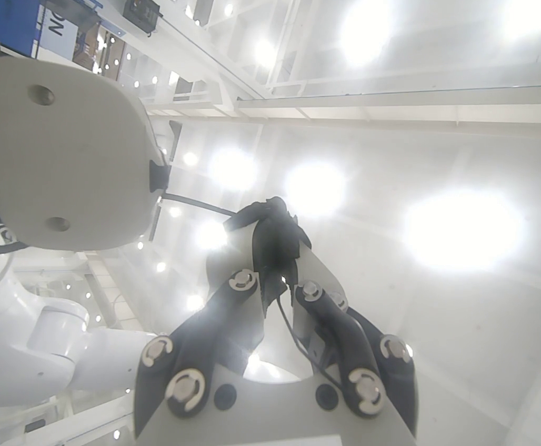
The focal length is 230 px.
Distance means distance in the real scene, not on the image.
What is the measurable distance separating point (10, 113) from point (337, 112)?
16.784ft

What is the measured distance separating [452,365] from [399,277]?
1781 mm

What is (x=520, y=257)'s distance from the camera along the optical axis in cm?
357.7

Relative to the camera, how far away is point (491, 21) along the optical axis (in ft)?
10.27

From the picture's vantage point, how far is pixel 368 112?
4.21 meters

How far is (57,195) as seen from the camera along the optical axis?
0.248 ft

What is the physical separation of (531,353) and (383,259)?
265.9 centimetres

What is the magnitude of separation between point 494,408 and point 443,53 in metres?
5.88

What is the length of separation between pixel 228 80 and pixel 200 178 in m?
2.42

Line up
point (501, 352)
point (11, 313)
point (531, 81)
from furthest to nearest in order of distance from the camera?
1. point (501, 352)
2. point (531, 81)
3. point (11, 313)

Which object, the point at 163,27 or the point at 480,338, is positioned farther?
the point at 163,27

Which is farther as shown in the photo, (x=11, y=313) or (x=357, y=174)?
(x=357, y=174)

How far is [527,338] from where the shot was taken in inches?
139.91

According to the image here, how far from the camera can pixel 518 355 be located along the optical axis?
11.844 ft

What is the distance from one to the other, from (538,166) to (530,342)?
2.80 m

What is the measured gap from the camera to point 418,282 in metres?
4.12

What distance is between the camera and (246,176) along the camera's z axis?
19.678ft

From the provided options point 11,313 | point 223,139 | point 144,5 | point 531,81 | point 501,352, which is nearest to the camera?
point 11,313

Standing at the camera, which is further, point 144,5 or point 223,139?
point 223,139

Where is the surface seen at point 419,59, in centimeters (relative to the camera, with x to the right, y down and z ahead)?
(239.2, -259.6, 370.2)

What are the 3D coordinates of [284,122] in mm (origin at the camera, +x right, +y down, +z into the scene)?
(350, -2358, 5577)

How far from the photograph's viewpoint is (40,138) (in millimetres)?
70

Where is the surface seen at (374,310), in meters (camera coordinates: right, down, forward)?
(2.022, 1.683, 4.359)
